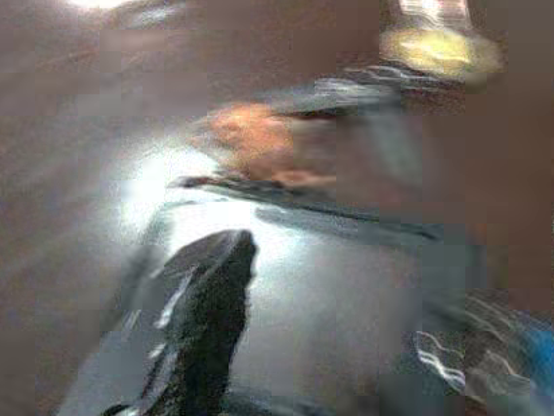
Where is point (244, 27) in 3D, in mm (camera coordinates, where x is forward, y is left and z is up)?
(193, 12, 64)

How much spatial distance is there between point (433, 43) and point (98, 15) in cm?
12.5

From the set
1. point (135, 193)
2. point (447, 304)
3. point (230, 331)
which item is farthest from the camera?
point (135, 193)

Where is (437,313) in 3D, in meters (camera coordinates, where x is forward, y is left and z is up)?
(0.137, -0.041, -0.027)

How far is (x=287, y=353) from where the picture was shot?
0.467ft

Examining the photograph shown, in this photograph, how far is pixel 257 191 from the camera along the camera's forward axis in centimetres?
16.3

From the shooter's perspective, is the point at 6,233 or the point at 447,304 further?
the point at 6,233

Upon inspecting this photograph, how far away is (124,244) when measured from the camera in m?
0.17

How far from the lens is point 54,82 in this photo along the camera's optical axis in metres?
0.20

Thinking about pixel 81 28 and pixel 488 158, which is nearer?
pixel 488 158

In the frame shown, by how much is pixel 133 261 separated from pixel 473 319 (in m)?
0.10

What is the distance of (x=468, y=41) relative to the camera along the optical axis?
0.17 metres

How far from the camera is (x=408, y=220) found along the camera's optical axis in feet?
0.49

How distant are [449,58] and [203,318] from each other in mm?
125

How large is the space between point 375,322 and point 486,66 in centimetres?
8.8

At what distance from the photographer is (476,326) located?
0.13m

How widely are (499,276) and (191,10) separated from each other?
0.466 ft

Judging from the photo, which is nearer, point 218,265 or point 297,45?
point 218,265

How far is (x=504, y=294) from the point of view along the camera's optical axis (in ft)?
0.44

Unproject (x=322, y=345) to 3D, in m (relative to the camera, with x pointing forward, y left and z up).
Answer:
(0.141, -0.012, -0.035)

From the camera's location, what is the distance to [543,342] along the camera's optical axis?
0.13 m

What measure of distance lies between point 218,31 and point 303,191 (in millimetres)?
73

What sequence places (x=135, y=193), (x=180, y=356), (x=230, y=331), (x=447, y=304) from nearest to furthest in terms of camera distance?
(x=180, y=356), (x=230, y=331), (x=447, y=304), (x=135, y=193)
